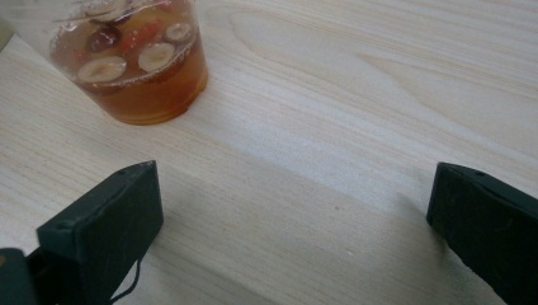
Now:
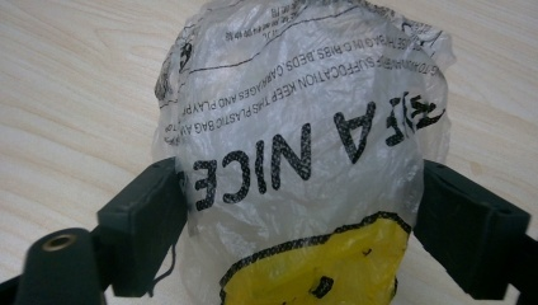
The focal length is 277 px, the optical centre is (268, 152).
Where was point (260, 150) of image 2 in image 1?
out of view
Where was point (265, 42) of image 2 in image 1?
out of view
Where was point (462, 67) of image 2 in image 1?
out of view
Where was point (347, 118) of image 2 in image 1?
out of view
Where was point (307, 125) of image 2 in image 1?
out of view
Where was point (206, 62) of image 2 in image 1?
out of view
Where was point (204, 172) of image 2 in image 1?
out of view
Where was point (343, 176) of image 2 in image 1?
out of view
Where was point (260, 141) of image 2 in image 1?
out of view
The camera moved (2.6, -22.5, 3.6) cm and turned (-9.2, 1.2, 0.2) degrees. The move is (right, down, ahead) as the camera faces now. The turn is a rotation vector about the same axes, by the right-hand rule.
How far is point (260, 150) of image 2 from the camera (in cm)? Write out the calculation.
Match in image 1: out of view, so can't triangulate
Depth ≈ 6.7 cm
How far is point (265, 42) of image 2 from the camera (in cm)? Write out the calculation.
Match in image 1: out of view, so can't triangulate
Depth ≈ 7.1 cm
